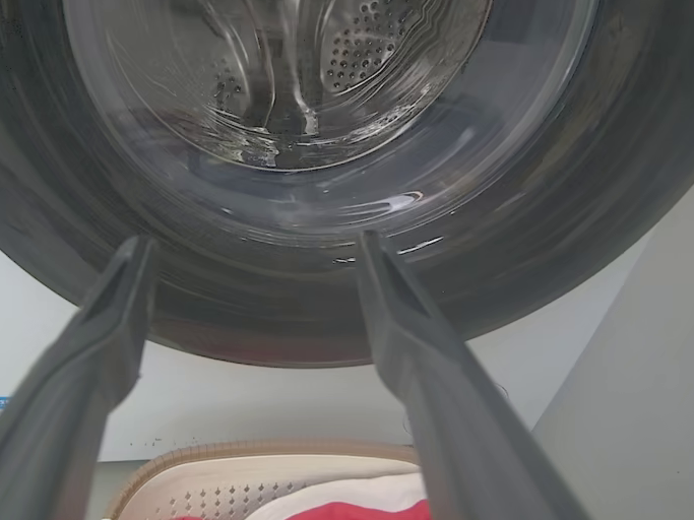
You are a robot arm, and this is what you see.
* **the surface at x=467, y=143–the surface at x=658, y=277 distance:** 80.0 centimeters
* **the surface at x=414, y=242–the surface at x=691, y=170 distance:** 17.9 centimeters
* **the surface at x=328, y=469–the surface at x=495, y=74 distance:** 34.4 centimeters
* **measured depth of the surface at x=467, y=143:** 36.8 centimeters
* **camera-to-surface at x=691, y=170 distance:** 33.5 centimeters
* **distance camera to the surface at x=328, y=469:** 44.4 centimeters
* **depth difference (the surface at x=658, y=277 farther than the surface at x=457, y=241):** 62.7 centimeters
